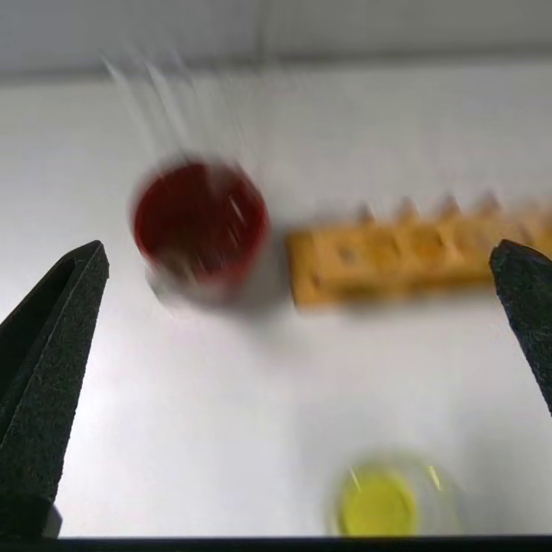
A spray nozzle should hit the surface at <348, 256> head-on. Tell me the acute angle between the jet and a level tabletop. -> ~87 degrees
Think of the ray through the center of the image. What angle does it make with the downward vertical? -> ~16 degrees
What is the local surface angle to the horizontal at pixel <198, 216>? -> ~59 degrees
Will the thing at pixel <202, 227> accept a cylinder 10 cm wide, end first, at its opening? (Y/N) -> N
